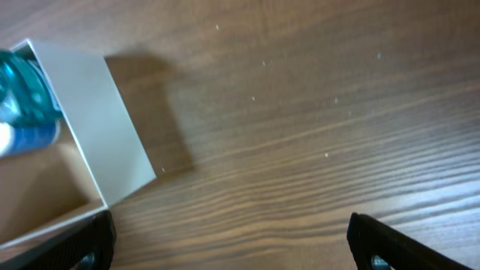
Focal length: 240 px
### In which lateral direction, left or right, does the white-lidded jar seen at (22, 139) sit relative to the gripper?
Going by the photo, left.

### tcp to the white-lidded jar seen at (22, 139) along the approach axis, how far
About 20.1 cm, forward only.

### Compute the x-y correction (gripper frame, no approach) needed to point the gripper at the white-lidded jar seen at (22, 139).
Go 27.4 cm left and 6.1 cm down.

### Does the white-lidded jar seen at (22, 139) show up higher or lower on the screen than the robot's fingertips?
The white-lidded jar seen at (22, 139) is higher in the 2D image.

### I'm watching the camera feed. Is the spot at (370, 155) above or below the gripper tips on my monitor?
The spot at (370, 155) appears above the gripper tips in the picture.

